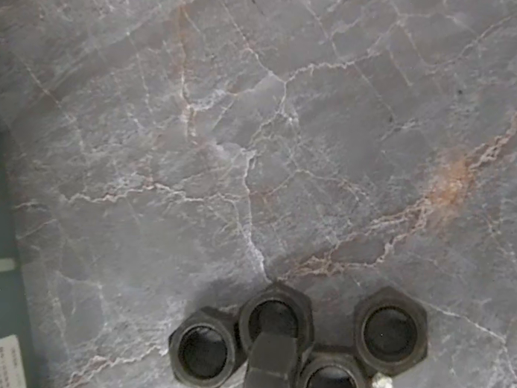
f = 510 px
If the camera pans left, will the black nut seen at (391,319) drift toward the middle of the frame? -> no
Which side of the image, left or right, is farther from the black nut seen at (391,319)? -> left
